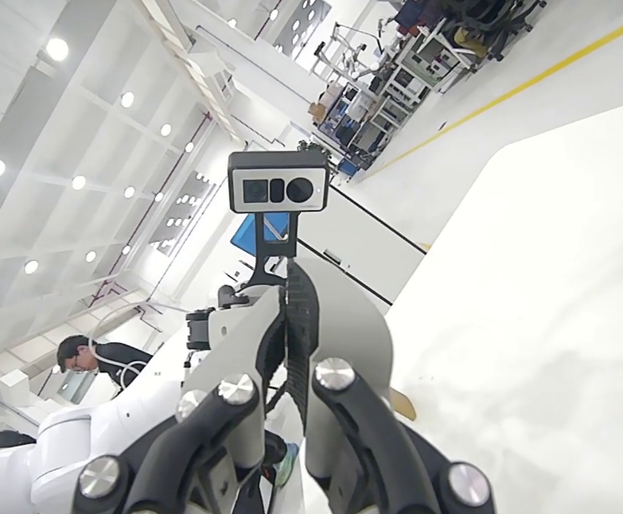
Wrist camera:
- shallower of the surface at (205, 212) and the surface at (90, 224): The surface at (90, 224).
- the surface at (379, 33) compared to the surface at (36, 267), nearer: The surface at (36, 267).
- lens-to-surface at (443, 89) distance: 5.25 m.
- measured depth of the surface at (132, 264): 5.94 m.
- the surface at (71, 172) observed depth: 4.14 m.
- the surface at (90, 224)–the surface at (71, 172) distance: 1.07 m.
